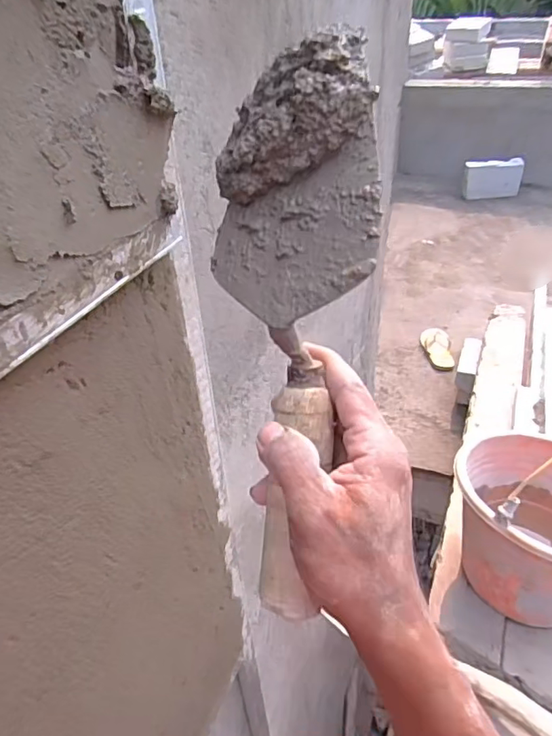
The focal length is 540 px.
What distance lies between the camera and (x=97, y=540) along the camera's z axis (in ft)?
1.516

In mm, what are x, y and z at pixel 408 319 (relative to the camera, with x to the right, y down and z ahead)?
(538, -197, 2189)

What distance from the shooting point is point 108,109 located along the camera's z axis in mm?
349

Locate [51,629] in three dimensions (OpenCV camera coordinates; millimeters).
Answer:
(-179, 209, 430)

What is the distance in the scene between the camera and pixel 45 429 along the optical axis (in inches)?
14.97

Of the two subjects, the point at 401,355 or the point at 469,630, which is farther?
the point at 401,355

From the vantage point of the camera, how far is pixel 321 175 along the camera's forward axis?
0.261 metres

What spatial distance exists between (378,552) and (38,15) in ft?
1.075

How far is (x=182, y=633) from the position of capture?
0.674 meters

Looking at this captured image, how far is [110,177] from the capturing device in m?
0.357

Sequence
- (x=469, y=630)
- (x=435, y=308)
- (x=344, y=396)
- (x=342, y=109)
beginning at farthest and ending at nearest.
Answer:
(x=435, y=308)
(x=469, y=630)
(x=344, y=396)
(x=342, y=109)

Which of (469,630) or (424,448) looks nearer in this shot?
(469,630)

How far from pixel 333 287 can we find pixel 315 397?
6.3 cm

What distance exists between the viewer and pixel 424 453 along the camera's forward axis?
1612 mm

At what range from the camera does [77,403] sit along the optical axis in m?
0.404

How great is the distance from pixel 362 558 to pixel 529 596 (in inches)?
26.63

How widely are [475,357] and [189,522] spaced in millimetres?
1258

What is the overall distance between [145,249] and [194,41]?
0.707ft

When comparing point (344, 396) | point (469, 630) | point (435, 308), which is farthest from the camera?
point (435, 308)

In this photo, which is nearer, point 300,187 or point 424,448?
point 300,187

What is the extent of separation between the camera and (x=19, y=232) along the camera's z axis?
0.301 m

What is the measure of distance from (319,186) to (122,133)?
0.175 meters

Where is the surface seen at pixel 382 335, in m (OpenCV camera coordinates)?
(0.409, -0.123, 2.068)
